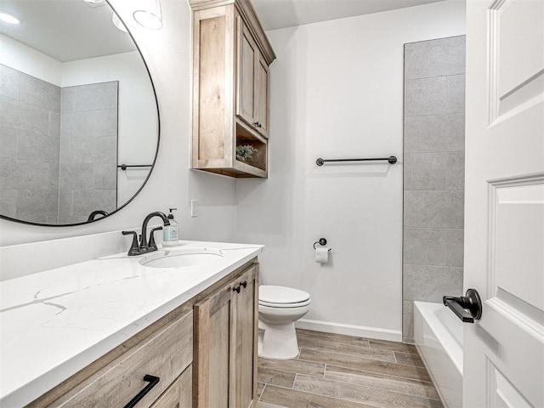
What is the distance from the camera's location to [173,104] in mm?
1654

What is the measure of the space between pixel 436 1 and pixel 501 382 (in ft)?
8.68

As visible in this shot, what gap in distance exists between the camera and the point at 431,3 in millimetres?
2213

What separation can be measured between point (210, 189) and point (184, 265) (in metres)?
0.90

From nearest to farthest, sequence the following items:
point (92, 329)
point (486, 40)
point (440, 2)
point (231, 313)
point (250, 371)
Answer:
point (92, 329), point (486, 40), point (231, 313), point (250, 371), point (440, 2)

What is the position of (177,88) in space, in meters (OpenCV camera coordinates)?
(-0.56, -0.68, 1.68)

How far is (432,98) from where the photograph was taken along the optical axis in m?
2.19

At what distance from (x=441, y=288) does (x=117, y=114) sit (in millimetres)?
2423

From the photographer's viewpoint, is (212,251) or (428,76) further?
(428,76)

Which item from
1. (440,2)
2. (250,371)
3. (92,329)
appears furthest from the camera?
(440,2)

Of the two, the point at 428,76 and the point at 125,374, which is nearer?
the point at 125,374

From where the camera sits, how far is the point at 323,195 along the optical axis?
2445 mm

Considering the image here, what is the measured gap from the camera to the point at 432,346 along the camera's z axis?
175 centimetres

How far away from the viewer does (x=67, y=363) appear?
0.42 meters

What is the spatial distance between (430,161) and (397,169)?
0.79 ft

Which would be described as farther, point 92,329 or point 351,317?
point 351,317

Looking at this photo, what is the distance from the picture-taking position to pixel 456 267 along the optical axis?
216 centimetres

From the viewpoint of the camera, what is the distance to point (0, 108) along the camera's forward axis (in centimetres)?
84

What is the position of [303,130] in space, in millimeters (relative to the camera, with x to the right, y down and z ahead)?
(272, -645, 2498)

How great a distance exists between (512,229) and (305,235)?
1986 millimetres

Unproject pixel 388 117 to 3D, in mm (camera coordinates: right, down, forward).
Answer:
(937, -697, 2299)

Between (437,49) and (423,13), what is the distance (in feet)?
1.06

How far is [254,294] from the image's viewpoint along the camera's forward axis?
135cm
